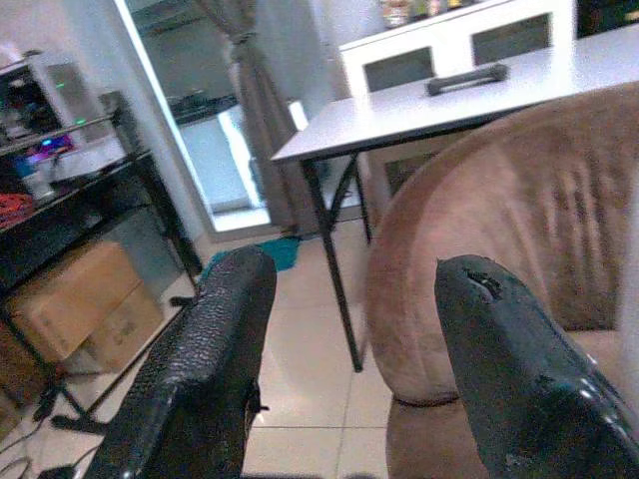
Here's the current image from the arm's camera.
point (477,204) camera distance (centimetres):
65.2
point (382,232) distance from lens (centimetres):
65.2
point (382,232) → point (540,112) length (centimetres):
35.0
distance camera to point (409,384) (centimetres):
61.4
distance between point (477,204) and point (421,330) (centimetres):
22.5
